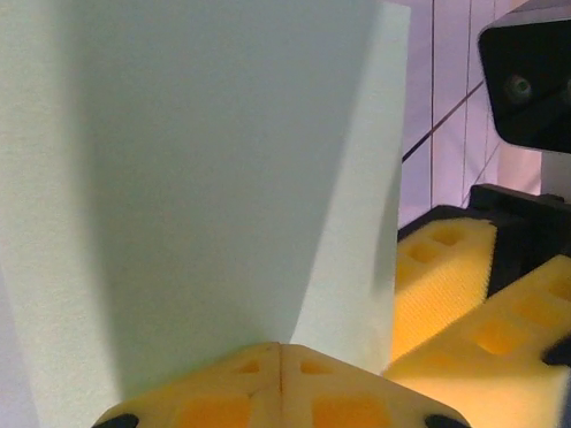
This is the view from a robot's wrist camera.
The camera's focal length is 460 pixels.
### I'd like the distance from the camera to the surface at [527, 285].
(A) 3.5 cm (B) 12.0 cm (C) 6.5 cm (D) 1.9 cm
B

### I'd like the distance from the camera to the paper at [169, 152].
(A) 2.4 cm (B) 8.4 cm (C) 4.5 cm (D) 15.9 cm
B

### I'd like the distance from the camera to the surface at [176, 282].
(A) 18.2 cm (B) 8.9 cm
B

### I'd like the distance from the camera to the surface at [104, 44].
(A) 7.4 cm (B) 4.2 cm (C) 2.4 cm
A

